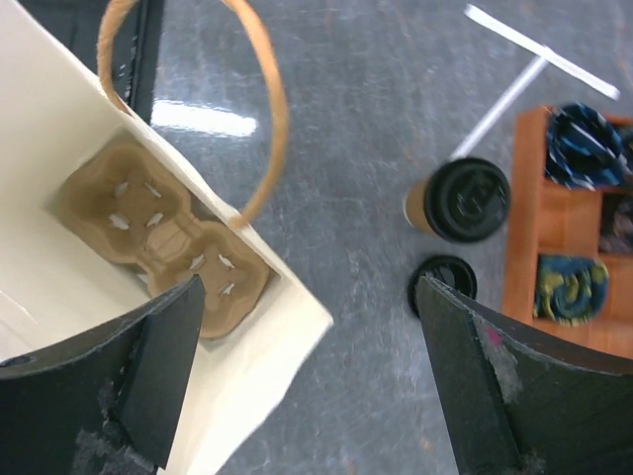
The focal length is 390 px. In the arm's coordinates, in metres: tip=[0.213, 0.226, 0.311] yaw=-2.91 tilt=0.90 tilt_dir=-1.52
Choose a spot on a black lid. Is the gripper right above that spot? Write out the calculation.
Black lid: at (467, 203)
Spot straight below the gripper: (257, 262)
Error right in the image ≈ 0.194 m
Error up in the image ≈ 0.057 m
Image right, in the arm's axes = (cos(yaw), sin(yaw)) = (cos(-2.91), sin(-2.91)) = (-0.973, -0.230)
Image up, in the arm's axes = (-sin(yaw), cos(yaw)) = (0.230, -0.973)
Move = error right · image right + error up · image up = 0.194 · (-0.973, -0.230) + 0.057 · (0.230, -0.973) = (-0.176, -0.100) m
Goal = tip + move = (0.213, 0.226) + (-0.176, -0.100) = (0.037, 0.126) m
Length of the move = √((-0.176)² + (-0.100)²) = 0.202 m
Lined up (within 0.02 m)? 0.202 ≥ 0.02, so no
